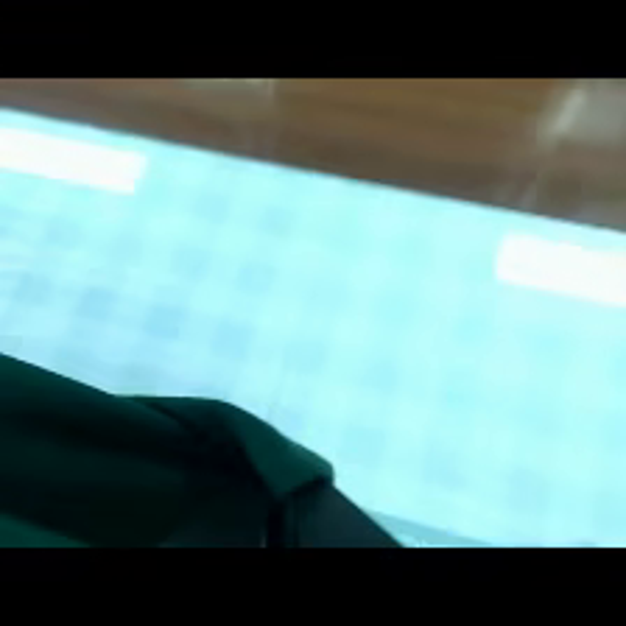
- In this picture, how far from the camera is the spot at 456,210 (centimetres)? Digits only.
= 73.6
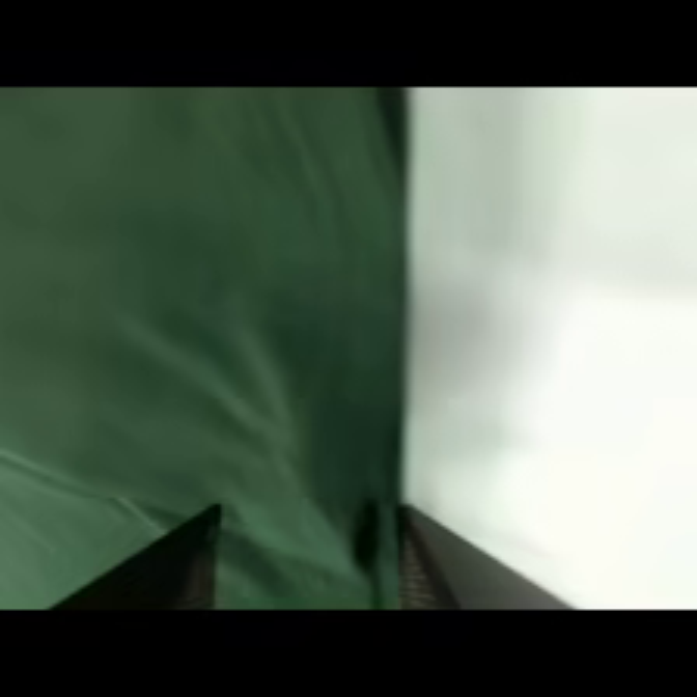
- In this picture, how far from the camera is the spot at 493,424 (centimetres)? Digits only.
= 17.9
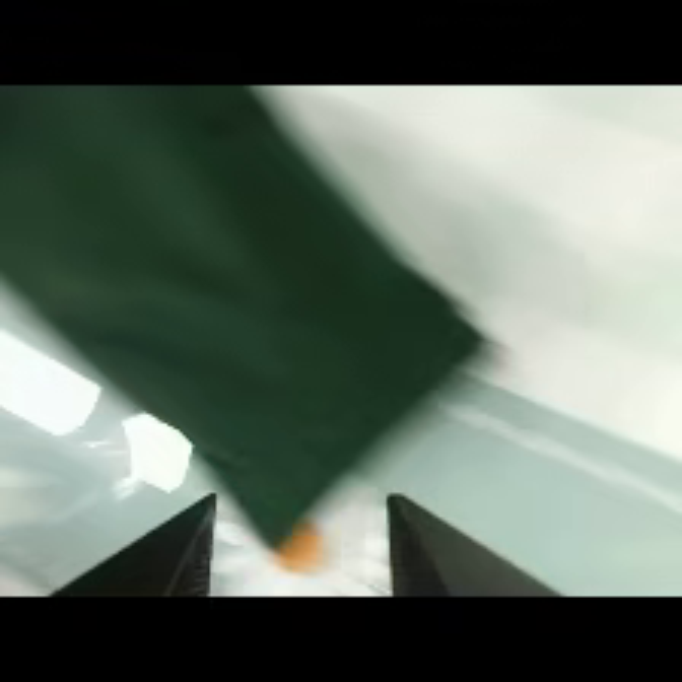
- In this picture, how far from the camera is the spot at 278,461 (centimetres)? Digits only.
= 40.7
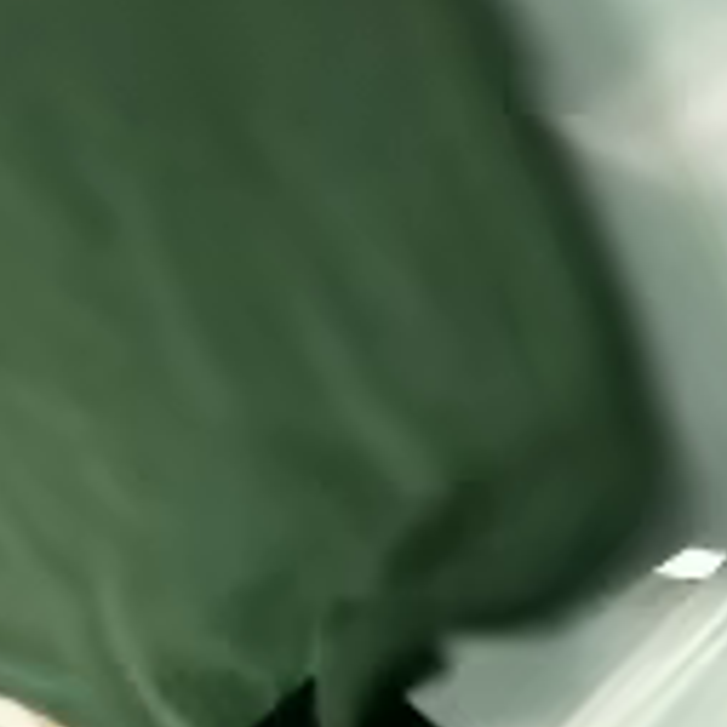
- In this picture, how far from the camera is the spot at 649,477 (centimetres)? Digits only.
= 16.1
